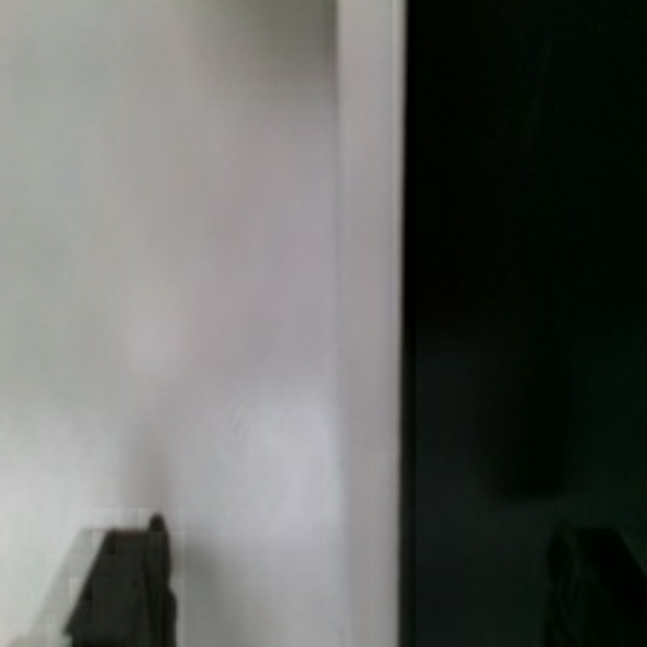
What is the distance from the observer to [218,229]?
82 mm

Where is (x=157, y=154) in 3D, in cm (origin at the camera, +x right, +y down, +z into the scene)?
(-3.0, -1.6, 7.9)

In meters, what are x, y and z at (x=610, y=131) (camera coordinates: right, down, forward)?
(0.050, -0.019, 0.081)

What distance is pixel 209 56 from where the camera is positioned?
0.076m

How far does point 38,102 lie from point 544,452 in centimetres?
10.1

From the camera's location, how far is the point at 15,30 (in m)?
0.075

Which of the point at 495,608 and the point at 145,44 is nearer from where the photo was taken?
the point at 145,44

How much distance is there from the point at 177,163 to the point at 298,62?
2.3 centimetres

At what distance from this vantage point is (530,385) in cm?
9.0

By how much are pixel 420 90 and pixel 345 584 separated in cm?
5.8

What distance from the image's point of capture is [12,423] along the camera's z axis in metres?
0.089

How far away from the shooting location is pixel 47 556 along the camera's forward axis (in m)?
0.094

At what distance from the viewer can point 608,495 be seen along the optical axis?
0.095m

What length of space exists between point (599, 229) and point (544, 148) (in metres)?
0.014

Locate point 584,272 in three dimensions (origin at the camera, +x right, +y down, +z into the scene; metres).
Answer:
(0.048, -0.005, 0.086)

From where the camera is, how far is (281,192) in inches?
3.18

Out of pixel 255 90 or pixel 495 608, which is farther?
pixel 495 608

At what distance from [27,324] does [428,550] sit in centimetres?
8.3

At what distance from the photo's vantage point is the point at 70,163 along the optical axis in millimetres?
79
